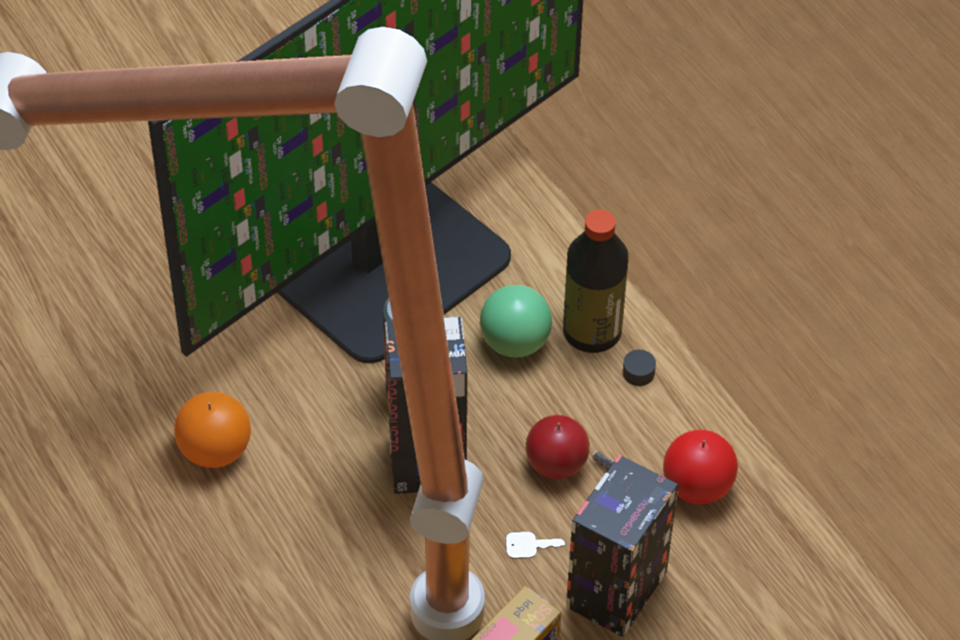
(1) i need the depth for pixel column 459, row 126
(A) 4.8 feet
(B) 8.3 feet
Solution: B
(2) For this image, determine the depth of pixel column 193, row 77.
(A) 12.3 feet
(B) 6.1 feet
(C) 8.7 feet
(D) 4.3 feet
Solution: B
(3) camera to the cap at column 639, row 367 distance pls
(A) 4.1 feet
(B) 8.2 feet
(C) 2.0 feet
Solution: B
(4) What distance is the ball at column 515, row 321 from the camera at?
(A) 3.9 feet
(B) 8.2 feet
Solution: B
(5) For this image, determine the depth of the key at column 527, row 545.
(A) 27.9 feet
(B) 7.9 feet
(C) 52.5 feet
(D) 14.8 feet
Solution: B
